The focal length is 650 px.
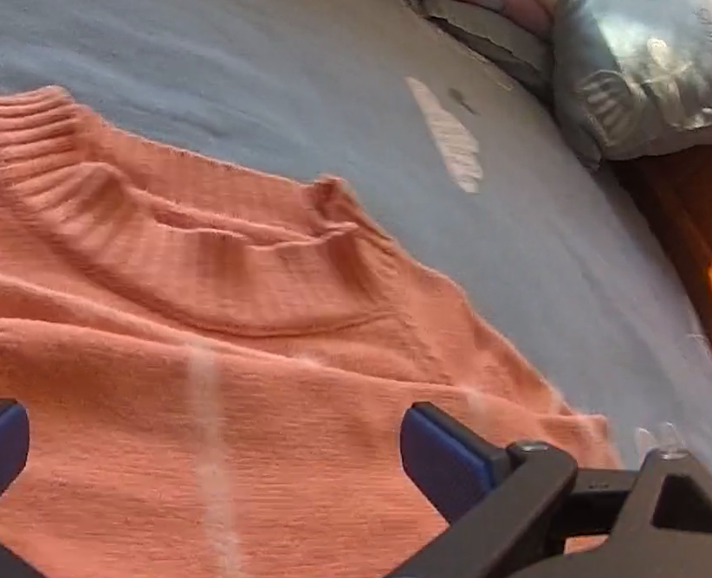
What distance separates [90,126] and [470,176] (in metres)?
0.325

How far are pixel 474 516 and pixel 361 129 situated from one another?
0.358 m

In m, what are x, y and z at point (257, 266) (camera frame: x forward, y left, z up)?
(0.260, 0.040, 0.009)

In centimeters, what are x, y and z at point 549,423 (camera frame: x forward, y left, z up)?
(34.1, -10.9, -7.3)

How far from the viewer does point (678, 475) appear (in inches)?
3.60

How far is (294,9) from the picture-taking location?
1.568ft

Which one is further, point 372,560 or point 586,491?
point 372,560

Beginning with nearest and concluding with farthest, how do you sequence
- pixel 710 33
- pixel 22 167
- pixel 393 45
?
pixel 22 167 < pixel 393 45 < pixel 710 33

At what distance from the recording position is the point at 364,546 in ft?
0.676

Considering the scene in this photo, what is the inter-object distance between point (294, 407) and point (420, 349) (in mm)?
97

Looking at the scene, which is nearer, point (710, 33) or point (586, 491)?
point (586, 491)

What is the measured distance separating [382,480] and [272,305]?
80 millimetres

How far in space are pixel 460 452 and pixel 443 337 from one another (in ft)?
0.650

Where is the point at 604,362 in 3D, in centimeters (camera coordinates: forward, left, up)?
(48.6, -20.0, -5.8)

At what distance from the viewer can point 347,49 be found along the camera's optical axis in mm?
493

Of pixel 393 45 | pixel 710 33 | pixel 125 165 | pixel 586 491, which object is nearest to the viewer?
pixel 586 491

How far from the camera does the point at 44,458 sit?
0.153 metres

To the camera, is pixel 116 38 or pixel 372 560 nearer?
pixel 372 560

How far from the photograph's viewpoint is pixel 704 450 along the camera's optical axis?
1.868 ft

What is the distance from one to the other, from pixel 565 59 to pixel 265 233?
0.727 m

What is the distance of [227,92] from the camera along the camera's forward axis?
335 mm

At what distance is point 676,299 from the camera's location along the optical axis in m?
0.775

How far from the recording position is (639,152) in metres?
0.829
